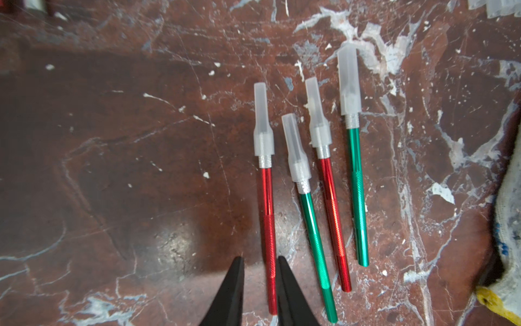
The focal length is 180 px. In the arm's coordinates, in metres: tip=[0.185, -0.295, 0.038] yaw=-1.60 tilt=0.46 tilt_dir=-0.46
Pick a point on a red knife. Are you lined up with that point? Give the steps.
Red knife: pixel (267, 225)
Where the gripper would land: (250, 239)
Gap right in the image ≈ 0.011 m
Gap up in the image ≈ 0.010 m
Image right, in the arm's axes = (cos(yaw), sin(yaw)) = (cos(-1.60), sin(-1.60)) = (-0.029, -1.000)
Image up, in the arm's axes = (-sin(yaw), cos(yaw)) = (1.000, -0.029)
Move = gap right · image right + gap up · image up = 0.011 · (-0.029, -1.000) + 0.010 · (1.000, -0.029) = (0.010, -0.011) m
Goal = tip + move = (0.185, -0.295) + (0.010, -0.011) = (0.195, -0.306) m
Distance to move = √(0.010² + (-0.011)²) = 0.015 m
Lined up (within 0.02 m)? 0.015 < 0.02, so yes
